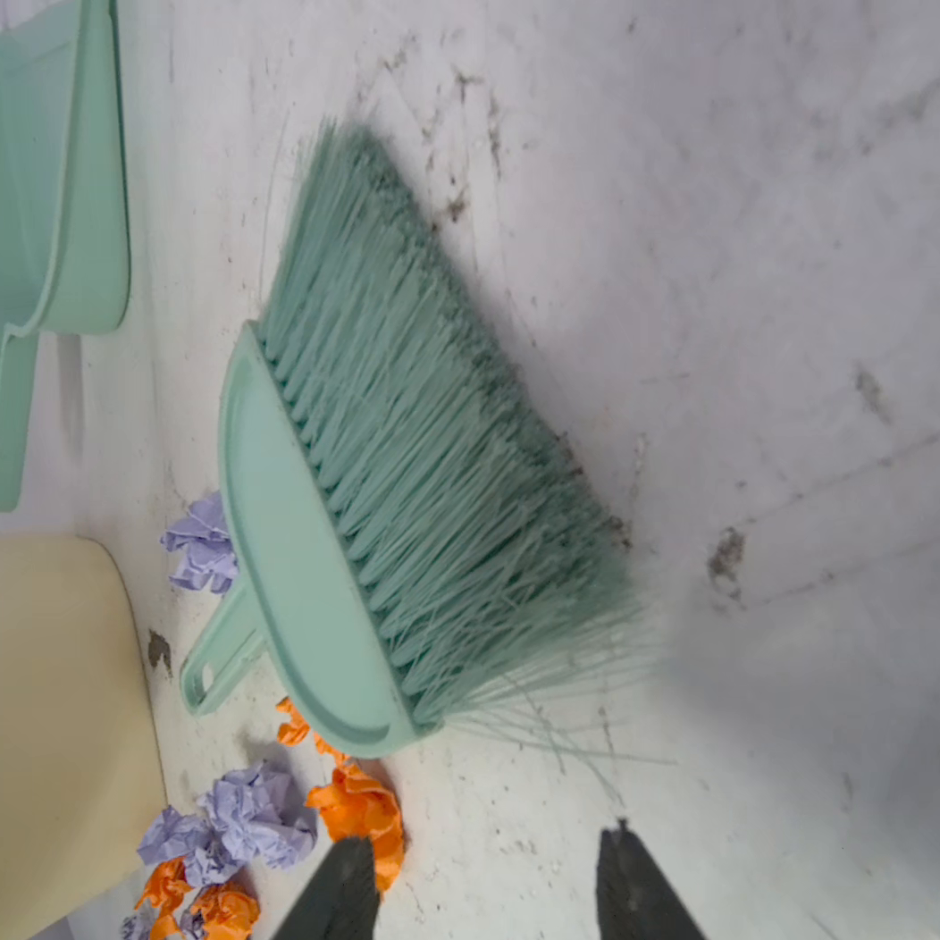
Which of left or right would make the claim 'the green dustpan at (52, 270) isn't on the gripper's ___' a lie, judging by the camera view?
Answer: left
Compared with the green hand brush at (432, 590), does the green dustpan at (52, 270) need the focus ring turned more toward minimum focus?
Answer: no
Suppose the green hand brush at (432, 590) slid a tiny bit right within the picture. Would its on-screen distance from the green dustpan at (52, 270) grow?
Answer: yes
Raising the minimum range of a depth filter until one of the green dustpan at (52, 270) or the green hand brush at (432, 590) is dropped, which goes first?
Answer: the green hand brush
